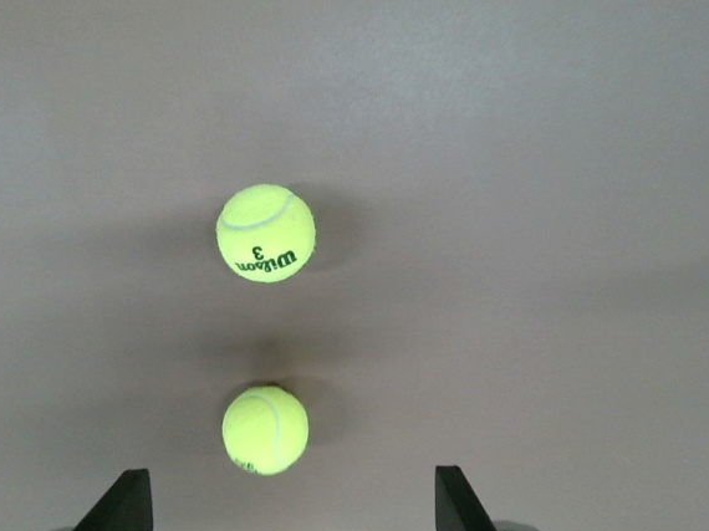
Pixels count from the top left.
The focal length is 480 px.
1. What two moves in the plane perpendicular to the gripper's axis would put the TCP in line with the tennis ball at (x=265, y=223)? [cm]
Move the gripper 2.5 cm to the left and 9.2 cm up.
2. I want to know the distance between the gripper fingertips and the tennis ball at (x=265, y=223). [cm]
About 18.0 cm from the tennis ball at (x=265, y=223).
